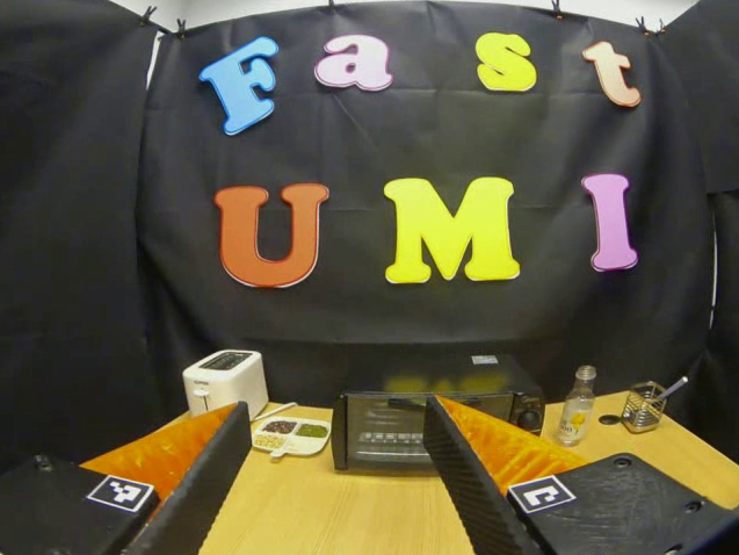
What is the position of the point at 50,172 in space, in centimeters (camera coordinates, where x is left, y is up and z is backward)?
(72.7, 25.3, -58.0)

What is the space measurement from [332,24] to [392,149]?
53.9 cm

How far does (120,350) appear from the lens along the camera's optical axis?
80.4 cm

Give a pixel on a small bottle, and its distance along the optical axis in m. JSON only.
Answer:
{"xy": [578, 404], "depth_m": 0.568}

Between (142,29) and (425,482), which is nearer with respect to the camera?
(425,482)

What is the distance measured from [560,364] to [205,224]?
1031 millimetres

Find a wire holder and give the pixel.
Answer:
(642, 406)

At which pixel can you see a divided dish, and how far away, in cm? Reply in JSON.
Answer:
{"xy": [290, 435], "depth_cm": 68.0}

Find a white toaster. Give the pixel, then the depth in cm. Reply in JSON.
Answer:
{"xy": [225, 381], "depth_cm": 65.5}

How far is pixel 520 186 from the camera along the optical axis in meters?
0.911

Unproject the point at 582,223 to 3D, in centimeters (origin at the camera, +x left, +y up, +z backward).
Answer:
(-57.3, 14.9, -86.5)

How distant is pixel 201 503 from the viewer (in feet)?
0.269

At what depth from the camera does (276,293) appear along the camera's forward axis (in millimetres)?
918

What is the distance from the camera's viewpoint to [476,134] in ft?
2.990

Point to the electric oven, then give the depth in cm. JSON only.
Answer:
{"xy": [384, 430], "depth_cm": 55.3}

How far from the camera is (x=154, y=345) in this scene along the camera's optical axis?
3.019 feet

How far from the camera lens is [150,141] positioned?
87.1 cm

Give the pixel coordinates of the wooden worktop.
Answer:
(325, 553)

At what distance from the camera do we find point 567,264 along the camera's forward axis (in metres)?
0.867

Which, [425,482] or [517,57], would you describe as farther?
[517,57]

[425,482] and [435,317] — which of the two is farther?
[435,317]

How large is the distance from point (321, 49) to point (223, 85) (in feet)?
1.067

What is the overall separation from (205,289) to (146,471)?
0.907 metres
